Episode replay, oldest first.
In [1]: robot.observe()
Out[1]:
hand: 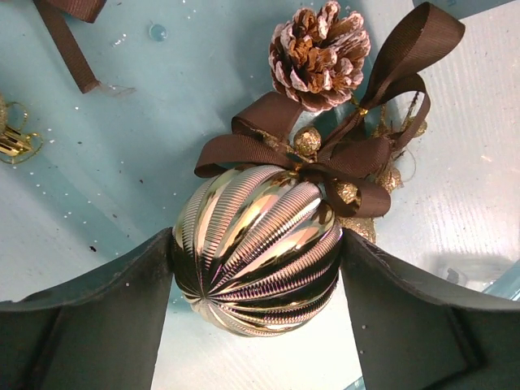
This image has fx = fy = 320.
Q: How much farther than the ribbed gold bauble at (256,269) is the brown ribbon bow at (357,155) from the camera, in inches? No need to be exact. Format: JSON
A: {"result_in": 2}
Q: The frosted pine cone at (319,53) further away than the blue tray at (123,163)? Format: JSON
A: {"result": false}
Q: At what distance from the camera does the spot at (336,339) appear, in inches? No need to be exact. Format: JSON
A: {"result_in": 10}
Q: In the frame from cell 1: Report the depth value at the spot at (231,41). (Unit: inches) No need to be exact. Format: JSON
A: {"result_in": 6}
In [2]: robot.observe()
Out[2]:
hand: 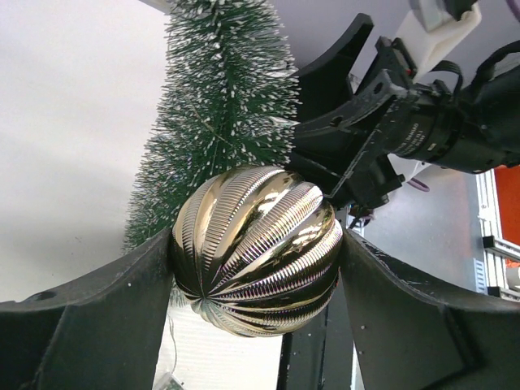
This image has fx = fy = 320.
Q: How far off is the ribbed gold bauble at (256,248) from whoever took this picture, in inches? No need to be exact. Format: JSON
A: {"result_in": 5}
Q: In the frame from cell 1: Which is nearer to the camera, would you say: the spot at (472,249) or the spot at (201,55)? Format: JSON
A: {"result": "spot at (201,55)"}
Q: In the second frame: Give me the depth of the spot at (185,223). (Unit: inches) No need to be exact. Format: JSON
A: {"result_in": 5}
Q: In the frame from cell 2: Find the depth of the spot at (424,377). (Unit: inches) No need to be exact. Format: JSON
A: {"result_in": 3}
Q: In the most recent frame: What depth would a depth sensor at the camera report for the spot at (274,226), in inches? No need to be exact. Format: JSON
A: {"result_in": 5}
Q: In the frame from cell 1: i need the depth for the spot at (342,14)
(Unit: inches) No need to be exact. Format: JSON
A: {"result_in": 6}
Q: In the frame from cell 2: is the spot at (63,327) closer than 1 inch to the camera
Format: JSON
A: {"result": false}
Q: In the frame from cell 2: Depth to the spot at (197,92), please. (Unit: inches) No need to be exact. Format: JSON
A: {"result_in": 7}
